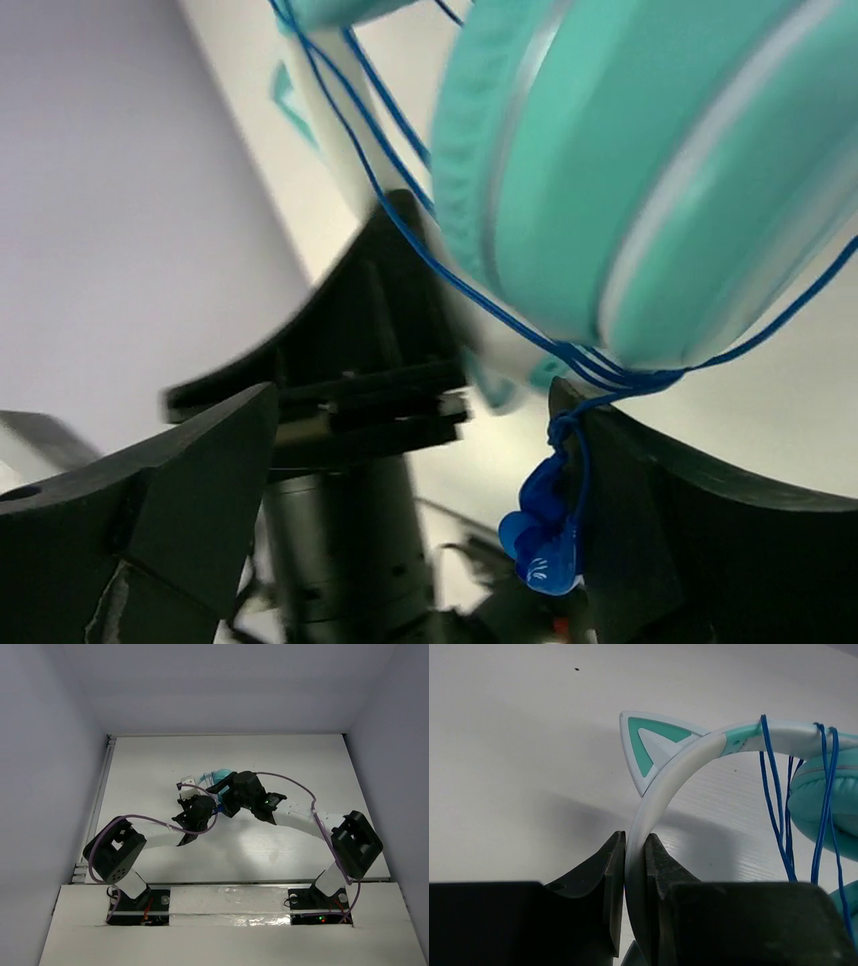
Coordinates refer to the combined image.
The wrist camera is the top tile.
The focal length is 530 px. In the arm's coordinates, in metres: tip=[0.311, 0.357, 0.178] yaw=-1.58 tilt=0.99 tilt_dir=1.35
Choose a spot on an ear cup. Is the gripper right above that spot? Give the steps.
Ear cup: at (646, 176)
Going straight down, the gripper lands at: (718, 241)
Error right in the picture: about 0.045 m, after correcting for the viewing angle (in raw pixels, the point is left of the landing spot)
Error up in the picture: about 0.076 m
Picture right, in the arm's axes = (cos(yaw), sin(yaw)) = (cos(-1.58), sin(-1.58)) = (-0.009, -1.000)
Picture up, in the arm's axes = (-sin(yaw), cos(yaw)) = (1.000, -0.009)
Move = error right * picture right + error up * picture up = 0.045 * (-0.009, -1.000) + 0.076 * (1.000, -0.009) = (0.076, -0.046) m
Target = tip + move = (0.311, 0.357) + (0.076, -0.046) = (0.387, 0.311) m
Distance to move = sqrt(0.076^2 + (-0.046)^2) = 0.089 m
Lined up (within 0.02 m)? 0.089 >= 0.02, so no
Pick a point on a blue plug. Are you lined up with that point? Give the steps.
Blue plug: at (543, 538)
Going straight down, the gripper lands at: (718, 241)
Error right in the picture: about 0.051 m, after correcting for the viewing angle (in raw pixels, the point is left of the landing spot)
Error up in the picture: about -0.005 m
Picture right, in the arm's axes = (cos(yaw), sin(yaw)) = (cos(-1.58), sin(-1.58)) = (-0.009, -1.000)
Picture up, in the arm's axes = (-sin(yaw), cos(yaw)) = (1.000, -0.009)
Move = error right * picture right + error up * picture up = 0.051 * (-0.009, -1.000) + (-0.005) * (1.000, -0.009) = (-0.005, -0.051) m
Target = tip + move = (0.311, 0.357) + (-0.005, -0.051) = (0.306, 0.306) m
Distance to move = sqrt((-0.005)^2 + (-0.051)^2) = 0.051 m
Lined up (within 0.02 m)? 0.051 >= 0.02, so no
